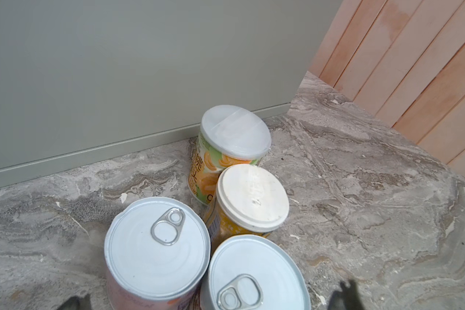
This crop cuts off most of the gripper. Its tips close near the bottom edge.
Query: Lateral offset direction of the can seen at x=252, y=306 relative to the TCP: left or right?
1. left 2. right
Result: 2.
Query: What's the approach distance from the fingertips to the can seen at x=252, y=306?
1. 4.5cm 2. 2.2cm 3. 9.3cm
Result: 1.
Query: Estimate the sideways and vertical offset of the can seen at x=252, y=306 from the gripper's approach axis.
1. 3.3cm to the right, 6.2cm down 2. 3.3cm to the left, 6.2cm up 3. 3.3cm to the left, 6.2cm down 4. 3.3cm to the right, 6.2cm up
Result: 1.
